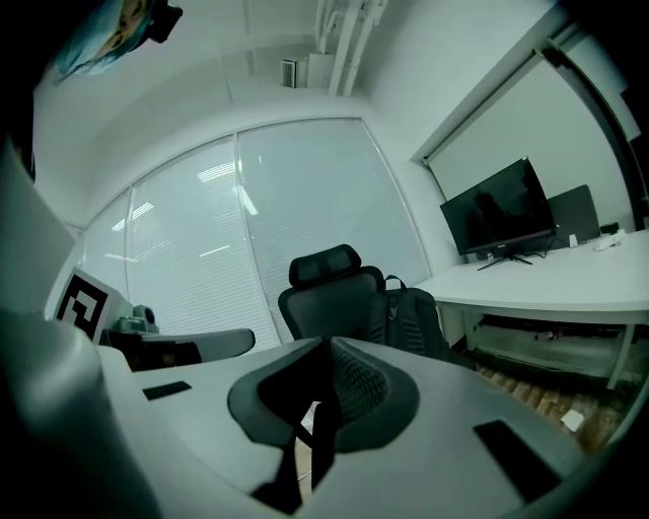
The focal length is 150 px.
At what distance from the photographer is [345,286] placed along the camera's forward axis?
2.491 feet

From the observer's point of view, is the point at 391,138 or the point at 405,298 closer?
the point at 405,298

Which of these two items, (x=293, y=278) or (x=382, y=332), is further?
(x=293, y=278)

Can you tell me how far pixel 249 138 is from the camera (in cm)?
100.5

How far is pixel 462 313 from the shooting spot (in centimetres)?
105.6

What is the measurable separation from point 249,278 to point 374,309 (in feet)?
2.358

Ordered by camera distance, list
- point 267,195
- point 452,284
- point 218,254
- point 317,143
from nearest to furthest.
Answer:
point 452,284 → point 218,254 → point 267,195 → point 317,143

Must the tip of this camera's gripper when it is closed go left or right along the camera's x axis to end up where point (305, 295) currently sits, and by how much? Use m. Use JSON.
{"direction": "left", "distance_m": 0.095}

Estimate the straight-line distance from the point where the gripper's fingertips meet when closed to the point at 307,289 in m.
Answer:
0.662

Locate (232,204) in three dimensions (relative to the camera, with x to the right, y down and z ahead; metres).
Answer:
(-0.630, -0.383, 0.909)

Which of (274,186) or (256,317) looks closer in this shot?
(256,317)

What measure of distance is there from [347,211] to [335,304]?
25.23 inches

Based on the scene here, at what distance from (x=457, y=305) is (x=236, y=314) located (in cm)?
116.9

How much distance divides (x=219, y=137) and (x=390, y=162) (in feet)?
4.967

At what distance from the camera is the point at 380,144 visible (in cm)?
116.3

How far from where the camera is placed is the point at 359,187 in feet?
3.524

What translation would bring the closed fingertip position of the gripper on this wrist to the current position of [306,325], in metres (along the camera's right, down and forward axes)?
(-0.086, 0.260, 0.597)

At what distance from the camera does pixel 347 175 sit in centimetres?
107.3

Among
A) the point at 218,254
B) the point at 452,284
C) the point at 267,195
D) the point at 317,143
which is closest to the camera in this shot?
the point at 452,284

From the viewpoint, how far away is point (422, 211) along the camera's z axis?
1122mm

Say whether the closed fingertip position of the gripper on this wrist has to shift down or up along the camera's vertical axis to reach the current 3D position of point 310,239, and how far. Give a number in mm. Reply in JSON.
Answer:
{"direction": "up", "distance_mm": 188}

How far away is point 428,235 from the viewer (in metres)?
1.099

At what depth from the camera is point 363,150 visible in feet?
3.735

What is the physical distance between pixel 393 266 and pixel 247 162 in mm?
1328

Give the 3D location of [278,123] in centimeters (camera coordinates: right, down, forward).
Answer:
(-42.3, -122.1, 105.4)

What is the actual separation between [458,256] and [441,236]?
0.881 ft

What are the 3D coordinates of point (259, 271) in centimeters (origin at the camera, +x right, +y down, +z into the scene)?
(-40.8, 6.2, 89.0)
